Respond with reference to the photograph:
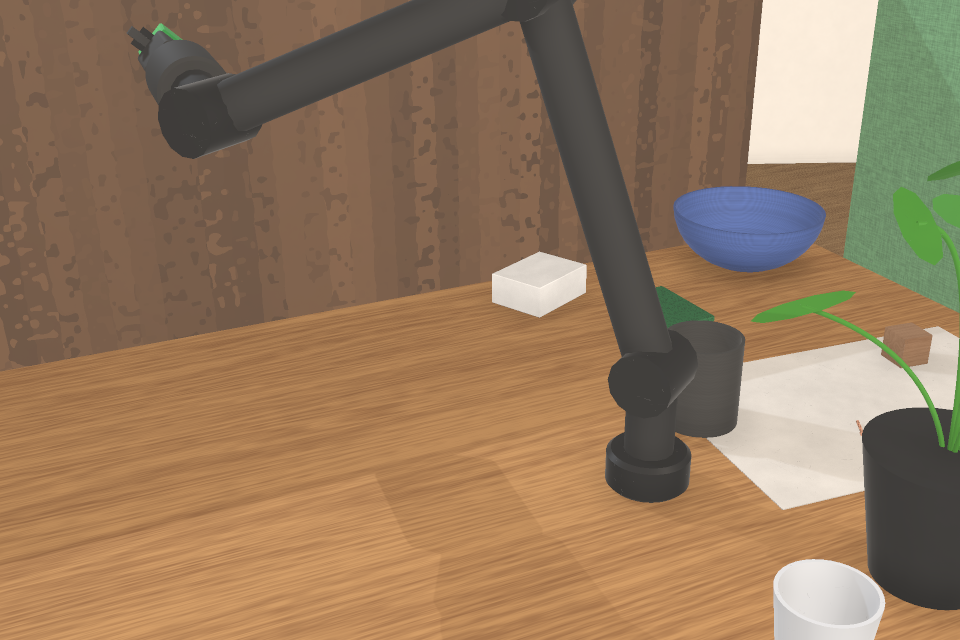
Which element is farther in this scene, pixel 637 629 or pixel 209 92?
pixel 209 92

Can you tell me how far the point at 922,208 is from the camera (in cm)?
73.1

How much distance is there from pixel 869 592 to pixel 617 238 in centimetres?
33.1

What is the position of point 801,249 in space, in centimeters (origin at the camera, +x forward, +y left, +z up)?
(137.7, -40.5, 8.9)

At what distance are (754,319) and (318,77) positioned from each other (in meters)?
0.393

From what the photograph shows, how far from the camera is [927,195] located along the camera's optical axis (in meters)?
1.491

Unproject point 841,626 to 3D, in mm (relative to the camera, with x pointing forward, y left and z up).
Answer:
(665, -220, -187)

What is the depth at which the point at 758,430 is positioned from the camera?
105.4 centimetres

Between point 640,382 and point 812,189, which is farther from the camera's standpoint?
point 812,189

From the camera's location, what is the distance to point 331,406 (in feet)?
3.637

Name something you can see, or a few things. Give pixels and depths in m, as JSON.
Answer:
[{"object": "box", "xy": [539, 284], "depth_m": 1.293}, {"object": "block", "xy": [907, 344], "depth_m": 1.158}]

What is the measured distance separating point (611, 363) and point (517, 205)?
382 millimetres

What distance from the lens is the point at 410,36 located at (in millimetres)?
847

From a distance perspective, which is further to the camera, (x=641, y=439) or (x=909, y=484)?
(x=641, y=439)

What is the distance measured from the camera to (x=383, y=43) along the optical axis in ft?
2.786

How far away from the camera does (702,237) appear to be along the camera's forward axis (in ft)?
4.524

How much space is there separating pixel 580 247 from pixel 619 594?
79.7cm

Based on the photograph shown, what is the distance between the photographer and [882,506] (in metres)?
0.804
